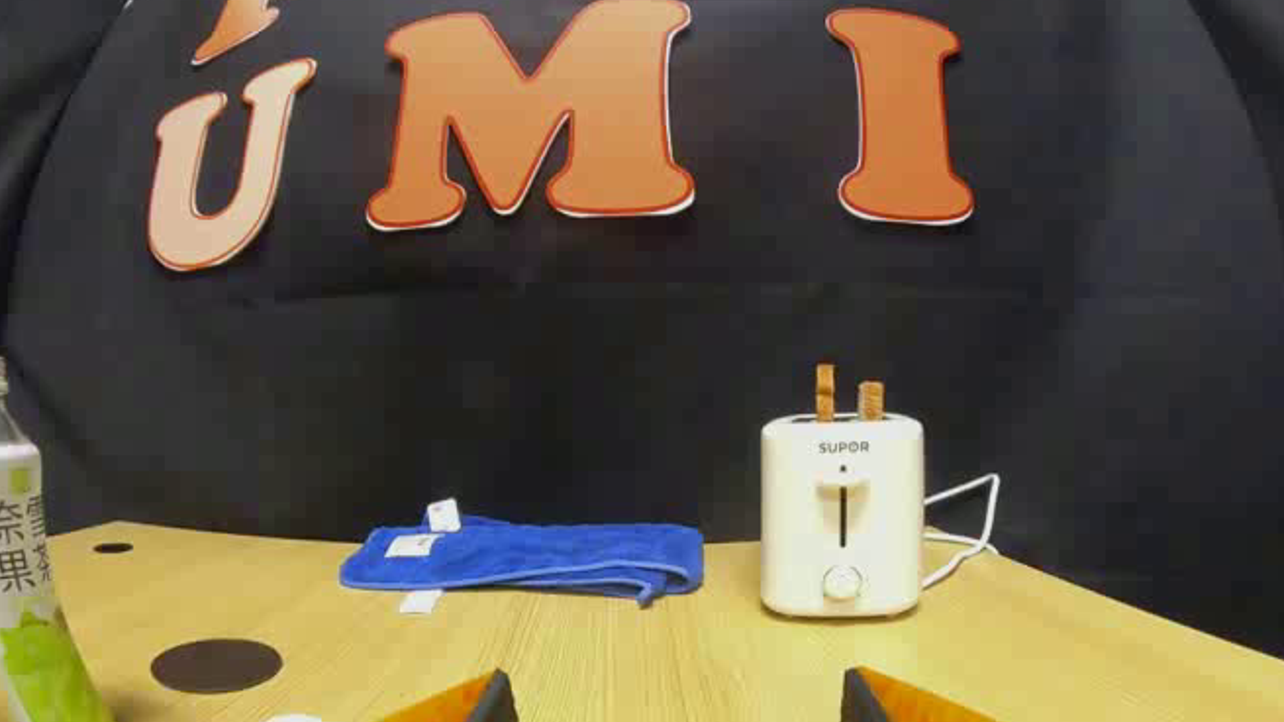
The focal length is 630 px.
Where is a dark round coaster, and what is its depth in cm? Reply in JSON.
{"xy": [218, 664], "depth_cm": 31.2}
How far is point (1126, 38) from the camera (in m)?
0.565
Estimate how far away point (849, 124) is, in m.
0.641
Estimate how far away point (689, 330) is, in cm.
67.8
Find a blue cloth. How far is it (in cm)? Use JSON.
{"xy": [636, 562], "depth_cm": 56.1}
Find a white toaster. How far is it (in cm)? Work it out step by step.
Pixel: (845, 467)
Edges: (761, 515), (924, 515)
Size in pixels = 924 − 761 = 163 px
True size ≈ 12.2 cm
Distance = focal length × true size / size in pixels = 630 × 12.2 / 163 = 47.2 cm
